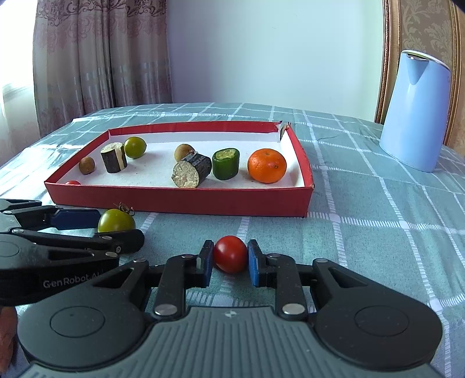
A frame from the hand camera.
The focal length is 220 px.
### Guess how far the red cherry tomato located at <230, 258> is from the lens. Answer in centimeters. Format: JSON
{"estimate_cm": 13.0}

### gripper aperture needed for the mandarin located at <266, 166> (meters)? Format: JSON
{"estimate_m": 0.045}

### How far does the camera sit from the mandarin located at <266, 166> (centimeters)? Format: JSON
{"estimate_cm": 23.7}

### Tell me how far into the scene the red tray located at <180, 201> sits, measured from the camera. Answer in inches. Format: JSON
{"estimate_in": 7.8}

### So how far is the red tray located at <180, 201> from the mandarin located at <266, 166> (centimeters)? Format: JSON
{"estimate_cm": 10.1}

